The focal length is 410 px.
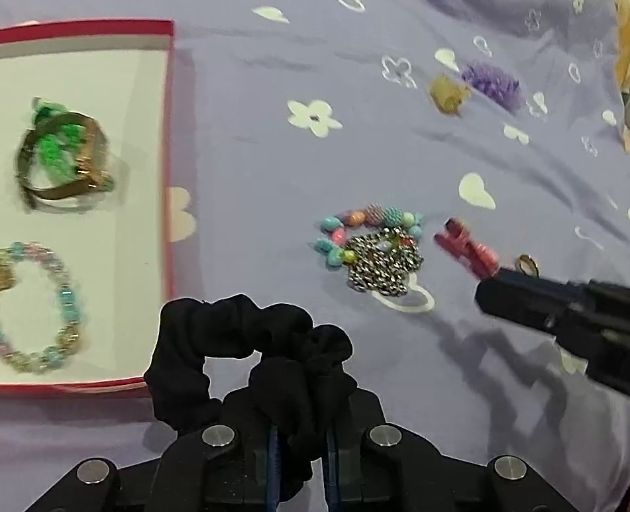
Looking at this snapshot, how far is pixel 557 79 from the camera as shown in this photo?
23.59 inches

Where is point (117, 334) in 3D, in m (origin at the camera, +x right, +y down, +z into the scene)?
(-0.089, 0.036, 0.167)

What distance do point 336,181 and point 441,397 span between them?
5.98 inches

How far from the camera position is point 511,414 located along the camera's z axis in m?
0.194

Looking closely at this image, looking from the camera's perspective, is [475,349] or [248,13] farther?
[248,13]

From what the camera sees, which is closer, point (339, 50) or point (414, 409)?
point (414, 409)

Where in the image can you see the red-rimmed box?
(169, 136)

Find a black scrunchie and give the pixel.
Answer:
(252, 355)

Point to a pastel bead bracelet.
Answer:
[33,308]

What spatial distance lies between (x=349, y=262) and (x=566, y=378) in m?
0.164

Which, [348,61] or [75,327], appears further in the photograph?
[348,61]

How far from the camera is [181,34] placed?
306 millimetres

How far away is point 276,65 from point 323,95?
5.0cm

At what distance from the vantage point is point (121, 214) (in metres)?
0.203

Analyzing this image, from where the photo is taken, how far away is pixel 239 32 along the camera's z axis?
326mm

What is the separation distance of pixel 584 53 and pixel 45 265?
36.24 inches

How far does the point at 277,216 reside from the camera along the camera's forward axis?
0.773ft

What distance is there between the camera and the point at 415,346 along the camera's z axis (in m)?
0.208

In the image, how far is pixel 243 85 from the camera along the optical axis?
0.968 ft

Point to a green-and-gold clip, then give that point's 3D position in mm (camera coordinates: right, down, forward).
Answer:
(66,156), at (-144, -58, 202)

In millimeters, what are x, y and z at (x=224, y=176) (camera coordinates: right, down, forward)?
(-55, -48, 240)
